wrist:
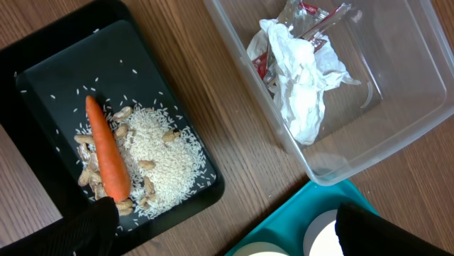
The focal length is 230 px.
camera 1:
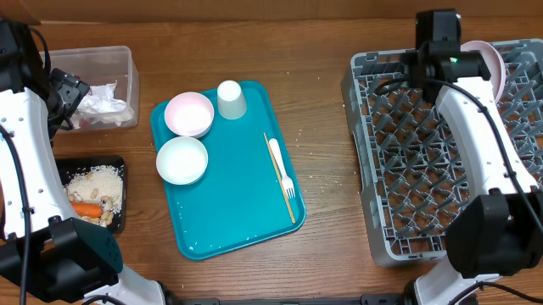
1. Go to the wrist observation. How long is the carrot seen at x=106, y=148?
The longest measurement of the carrot seen at x=106, y=148 is around 13.6 centimeters.
